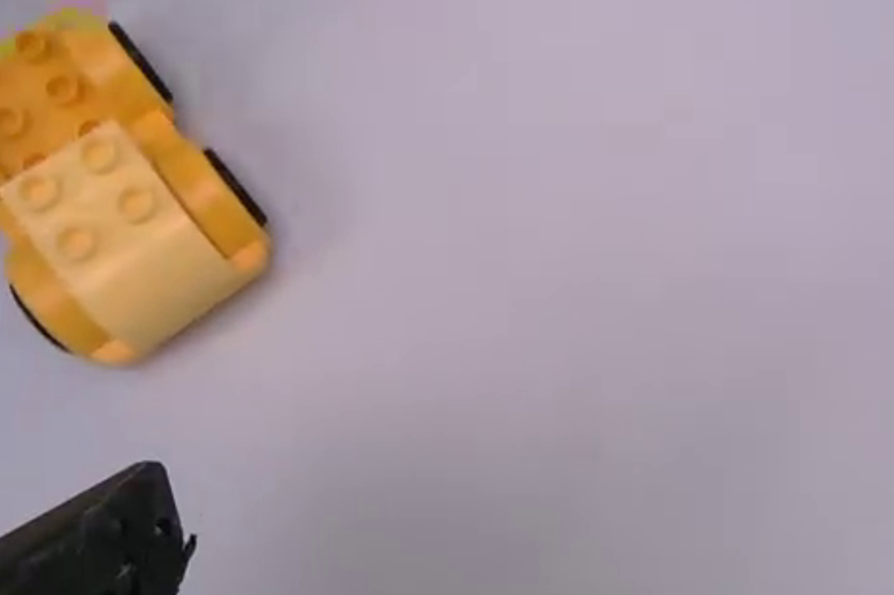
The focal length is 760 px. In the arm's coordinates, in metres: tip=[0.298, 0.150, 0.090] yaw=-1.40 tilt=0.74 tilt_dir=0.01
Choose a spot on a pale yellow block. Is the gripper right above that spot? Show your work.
Pale yellow block: at (97, 210)
Where the gripper would land: (482, 466)
Error right in the image ≈ -0.097 m
Error up in the image ≈ 0.061 m
Image right, in the arm's axes = (cos(yaw), sin(yaw)) = (cos(-1.40), sin(-1.40)) = (0.170, -0.985)
Image up, in the arm's axes = (-sin(yaw), cos(yaw)) = (0.985, 0.170)
Move = error right · image right + error up · image up = -0.097 · (0.170, -0.985) + 0.061 · (0.985, 0.170) = (0.044, 0.106) m
Goal = tip + move = (0.298, 0.150) + (0.044, 0.106) = (0.342, 0.256) m
Length of the move = √(0.044² + 0.106²) = 0.115 m
Lined up (within 0.02 m)? 0.115 ≥ 0.02, so no
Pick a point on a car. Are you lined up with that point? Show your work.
Car: at (52, 137)
Where the gripper would land: (482, 466)
Error right in the image ≈ -0.119 m
Error up in the image ≈ 0.086 m
Image right, in the arm's axes = (cos(yaw), sin(yaw)) = (cos(-1.40), sin(-1.40)) = (0.170, -0.985)
Image up, in the arm's axes = (-sin(yaw), cos(yaw)) = (0.985, 0.170)
Move = error right · image right + error up · image up = -0.119 · (0.170, -0.985) + 0.086 · (0.985, 0.170) = (0.064, 0.132) m
Goal = tip + move = (0.298, 0.150) + (0.064, 0.132) = (0.362, 0.282) m
Length of the move = √(0.064² + 0.132²) = 0.147 m
Lined up (within 0.02 m)? 0.147 ≥ 0.02, so no
